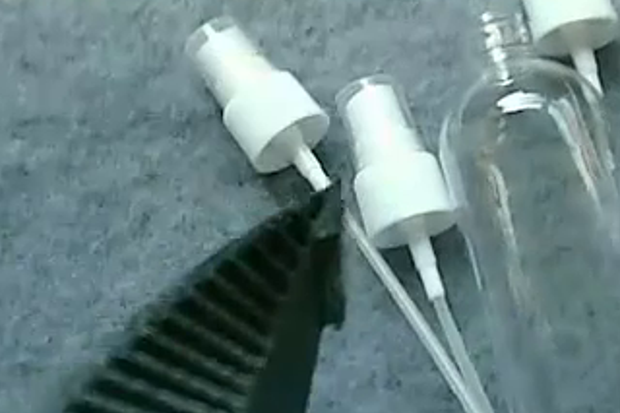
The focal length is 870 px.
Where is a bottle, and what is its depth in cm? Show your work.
Position in the image: (524, 142)
Opposite edges: (477, 274), (619, 242)
Apparent size = √((619 - 477)² + (274 - 242)²) = 146 px
True size ≈ 3.5 cm
Distance = focal length · true size / apparent size = 870 · 3.5 / 146 = 20.9 cm
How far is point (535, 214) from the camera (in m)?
0.217
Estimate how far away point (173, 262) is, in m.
0.222
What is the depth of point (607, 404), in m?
0.199
